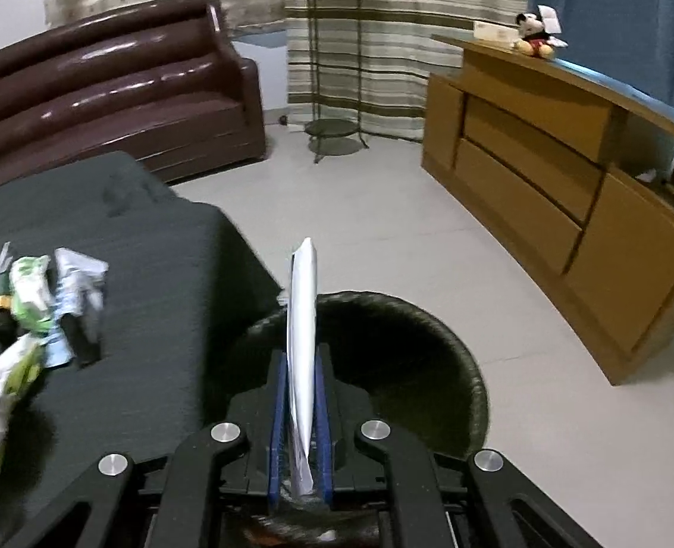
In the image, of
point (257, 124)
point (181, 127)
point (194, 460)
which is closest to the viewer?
point (194, 460)

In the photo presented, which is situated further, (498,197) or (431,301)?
(498,197)

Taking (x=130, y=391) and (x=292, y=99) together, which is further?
(x=292, y=99)

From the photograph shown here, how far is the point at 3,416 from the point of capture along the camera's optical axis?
12.6 cm

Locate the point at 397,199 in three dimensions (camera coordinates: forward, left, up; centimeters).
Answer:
(147.9, -25.4, 30.8)

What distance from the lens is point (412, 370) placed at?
34.5 cm

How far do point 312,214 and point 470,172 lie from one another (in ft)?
2.089

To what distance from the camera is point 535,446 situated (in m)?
0.675

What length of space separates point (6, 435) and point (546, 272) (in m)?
1.223

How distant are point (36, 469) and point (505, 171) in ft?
4.259

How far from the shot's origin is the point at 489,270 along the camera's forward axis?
113.5cm

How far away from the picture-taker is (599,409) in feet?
2.357

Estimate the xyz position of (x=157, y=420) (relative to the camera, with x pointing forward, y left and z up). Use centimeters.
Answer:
(15.2, 8.6, -7.2)

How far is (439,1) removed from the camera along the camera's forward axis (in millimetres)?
1371

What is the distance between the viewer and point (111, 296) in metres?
0.216

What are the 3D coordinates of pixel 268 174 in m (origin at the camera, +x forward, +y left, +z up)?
(1.659, 0.317, 0.472)

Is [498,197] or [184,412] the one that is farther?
[498,197]

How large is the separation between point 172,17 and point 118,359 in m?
2.161

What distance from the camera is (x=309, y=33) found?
5.626 ft

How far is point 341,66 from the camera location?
173.5cm

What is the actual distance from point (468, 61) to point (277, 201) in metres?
0.928

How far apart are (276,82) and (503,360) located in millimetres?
1994

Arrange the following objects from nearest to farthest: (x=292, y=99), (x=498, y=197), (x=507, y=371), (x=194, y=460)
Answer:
(x=194, y=460) < (x=507, y=371) < (x=498, y=197) < (x=292, y=99)
